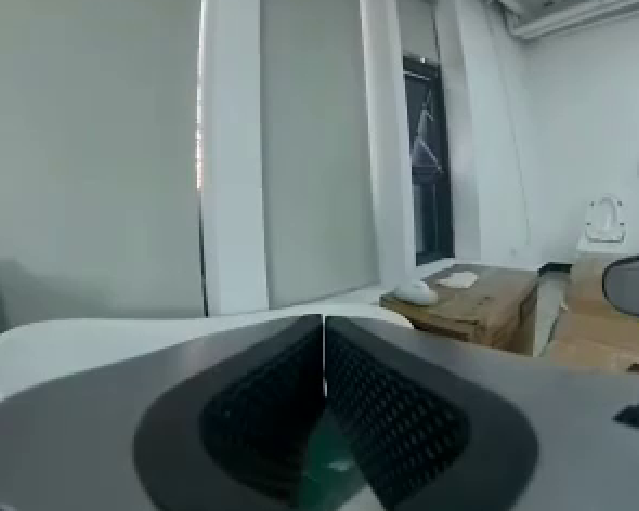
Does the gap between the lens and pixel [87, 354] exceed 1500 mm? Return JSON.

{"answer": false}

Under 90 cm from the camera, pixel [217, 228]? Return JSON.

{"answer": false}

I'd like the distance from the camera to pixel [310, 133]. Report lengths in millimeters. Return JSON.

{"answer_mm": 1588}

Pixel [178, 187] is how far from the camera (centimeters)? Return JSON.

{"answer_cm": 128.4}

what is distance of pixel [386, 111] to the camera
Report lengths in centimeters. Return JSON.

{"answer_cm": 172.0}

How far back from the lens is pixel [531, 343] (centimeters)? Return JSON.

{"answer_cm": 147.1}

